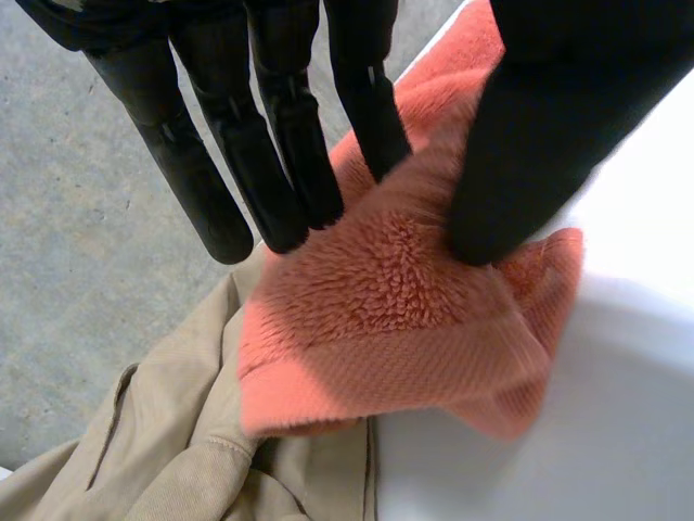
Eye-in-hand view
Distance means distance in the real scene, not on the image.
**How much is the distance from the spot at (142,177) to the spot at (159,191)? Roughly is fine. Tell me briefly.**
Somewhere around 25 mm.

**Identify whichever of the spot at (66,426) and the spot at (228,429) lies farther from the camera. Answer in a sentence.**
That would be the spot at (66,426).

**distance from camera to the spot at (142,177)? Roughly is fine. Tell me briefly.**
Approximately 511 mm.

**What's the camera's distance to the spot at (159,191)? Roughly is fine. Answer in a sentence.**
It's roughly 521 mm from the lens.

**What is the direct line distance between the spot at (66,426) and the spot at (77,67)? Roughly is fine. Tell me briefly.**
Looks like 419 mm.

